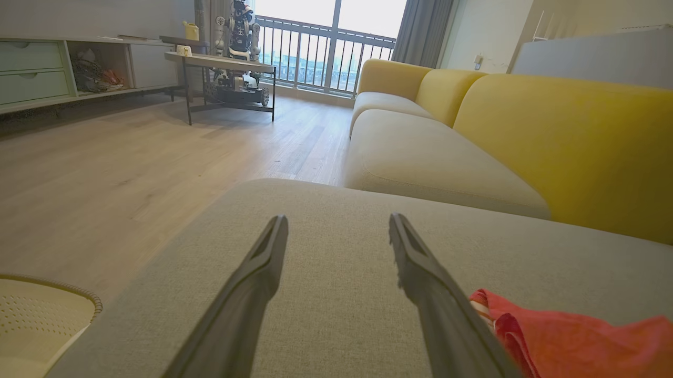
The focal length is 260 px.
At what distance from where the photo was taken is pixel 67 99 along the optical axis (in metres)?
1.530

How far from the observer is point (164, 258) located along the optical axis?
0.291 metres

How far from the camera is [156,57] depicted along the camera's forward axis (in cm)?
211.9

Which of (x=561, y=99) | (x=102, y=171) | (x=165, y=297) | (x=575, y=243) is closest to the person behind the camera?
(x=165, y=297)

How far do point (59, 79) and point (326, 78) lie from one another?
281.0cm

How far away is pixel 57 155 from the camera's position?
1213 mm

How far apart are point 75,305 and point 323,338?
51.9 cm

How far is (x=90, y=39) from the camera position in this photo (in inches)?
62.53

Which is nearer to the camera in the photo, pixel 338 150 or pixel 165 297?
pixel 165 297

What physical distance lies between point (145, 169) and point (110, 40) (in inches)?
48.78

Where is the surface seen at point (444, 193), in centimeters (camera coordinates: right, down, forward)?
(29.6, 3.4, 69.4)

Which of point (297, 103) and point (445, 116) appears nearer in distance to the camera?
point (445, 116)

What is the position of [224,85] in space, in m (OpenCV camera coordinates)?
(-1.166, -1.005, 2.670)

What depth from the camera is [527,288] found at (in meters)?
0.299

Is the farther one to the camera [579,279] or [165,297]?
[579,279]

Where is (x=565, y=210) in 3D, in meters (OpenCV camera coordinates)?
(0.634, 0.083, 0.684)

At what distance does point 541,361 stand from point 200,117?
2409 millimetres

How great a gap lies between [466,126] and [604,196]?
866 mm

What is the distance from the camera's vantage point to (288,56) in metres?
3.615

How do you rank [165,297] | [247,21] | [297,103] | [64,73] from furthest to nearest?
[297,103] > [247,21] > [64,73] > [165,297]

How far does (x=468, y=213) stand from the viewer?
17.95 inches

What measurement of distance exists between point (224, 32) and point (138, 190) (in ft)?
6.766

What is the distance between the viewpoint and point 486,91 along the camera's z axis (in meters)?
1.275
